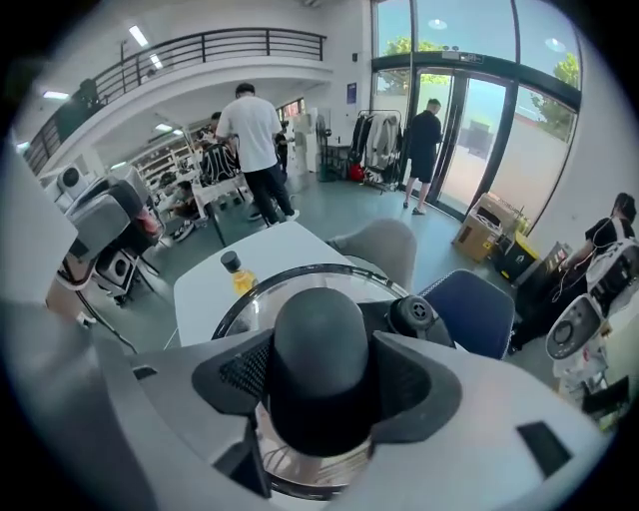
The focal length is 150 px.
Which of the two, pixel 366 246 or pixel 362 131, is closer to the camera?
pixel 366 246

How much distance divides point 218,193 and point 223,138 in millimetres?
684

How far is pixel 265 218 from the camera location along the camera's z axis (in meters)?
2.146

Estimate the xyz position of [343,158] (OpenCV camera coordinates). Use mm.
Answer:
(712, -2848, 3830)

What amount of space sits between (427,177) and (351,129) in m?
2.653

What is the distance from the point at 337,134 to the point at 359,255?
15.192ft

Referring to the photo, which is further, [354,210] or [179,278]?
[354,210]

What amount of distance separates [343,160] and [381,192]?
1.521m

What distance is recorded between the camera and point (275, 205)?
233.4 cm

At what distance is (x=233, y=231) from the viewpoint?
2.378 metres

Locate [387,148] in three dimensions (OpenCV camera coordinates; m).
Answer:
(1.427, -2.274, 2.569)

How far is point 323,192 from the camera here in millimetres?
3381

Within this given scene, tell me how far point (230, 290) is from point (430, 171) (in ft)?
10.168

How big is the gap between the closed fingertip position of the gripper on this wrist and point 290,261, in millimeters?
521

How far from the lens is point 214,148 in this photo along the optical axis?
4.675 feet

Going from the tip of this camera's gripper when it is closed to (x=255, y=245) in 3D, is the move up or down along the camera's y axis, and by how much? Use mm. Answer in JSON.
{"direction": "up", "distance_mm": 115}

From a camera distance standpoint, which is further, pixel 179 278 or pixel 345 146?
pixel 345 146

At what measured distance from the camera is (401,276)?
72.7 cm

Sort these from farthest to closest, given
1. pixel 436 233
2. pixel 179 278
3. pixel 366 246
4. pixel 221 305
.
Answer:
1. pixel 436 233
2. pixel 366 246
3. pixel 179 278
4. pixel 221 305

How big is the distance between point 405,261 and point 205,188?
2314mm

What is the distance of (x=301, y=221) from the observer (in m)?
2.555

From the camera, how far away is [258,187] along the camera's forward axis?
180.5cm

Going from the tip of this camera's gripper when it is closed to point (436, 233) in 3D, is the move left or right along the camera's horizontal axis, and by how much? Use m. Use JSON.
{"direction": "right", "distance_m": 1.980}

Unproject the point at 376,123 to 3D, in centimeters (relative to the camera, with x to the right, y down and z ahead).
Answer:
(120.0, -279.5, 240.4)

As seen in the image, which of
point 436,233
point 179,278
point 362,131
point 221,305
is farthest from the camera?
point 362,131

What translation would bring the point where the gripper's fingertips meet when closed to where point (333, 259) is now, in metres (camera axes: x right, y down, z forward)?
(0.067, -0.044, 0.500)

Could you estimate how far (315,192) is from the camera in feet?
11.215
